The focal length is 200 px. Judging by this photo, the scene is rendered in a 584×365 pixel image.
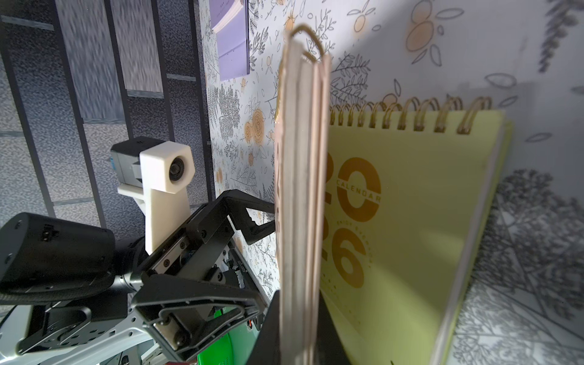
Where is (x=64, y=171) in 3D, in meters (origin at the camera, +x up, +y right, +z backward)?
(0.029, -0.553, -0.490)

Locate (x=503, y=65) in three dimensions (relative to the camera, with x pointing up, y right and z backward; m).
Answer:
(0.042, 0.078, -0.077)

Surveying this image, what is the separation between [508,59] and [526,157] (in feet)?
0.113

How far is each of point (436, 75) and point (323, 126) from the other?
0.261 ft

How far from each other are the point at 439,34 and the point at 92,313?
0.348 meters

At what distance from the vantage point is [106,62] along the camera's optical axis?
49.2cm

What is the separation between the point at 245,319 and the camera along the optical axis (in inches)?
5.64

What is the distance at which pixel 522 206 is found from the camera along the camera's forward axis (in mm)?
77

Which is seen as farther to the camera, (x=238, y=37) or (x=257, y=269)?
(x=257, y=269)

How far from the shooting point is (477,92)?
0.275ft

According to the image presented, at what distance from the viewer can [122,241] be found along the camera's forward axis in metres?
0.212

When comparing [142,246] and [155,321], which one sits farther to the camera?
[142,246]

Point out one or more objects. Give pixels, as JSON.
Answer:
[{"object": "peach calendar", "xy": [300, 189]}, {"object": "yellow-green calendar", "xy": [411, 221]}]

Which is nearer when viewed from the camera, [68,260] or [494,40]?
[494,40]

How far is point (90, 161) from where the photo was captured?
1.674 ft

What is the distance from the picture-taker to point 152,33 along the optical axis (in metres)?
0.525

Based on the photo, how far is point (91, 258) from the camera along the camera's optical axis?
0.179 metres

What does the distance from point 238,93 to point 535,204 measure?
34.6 cm
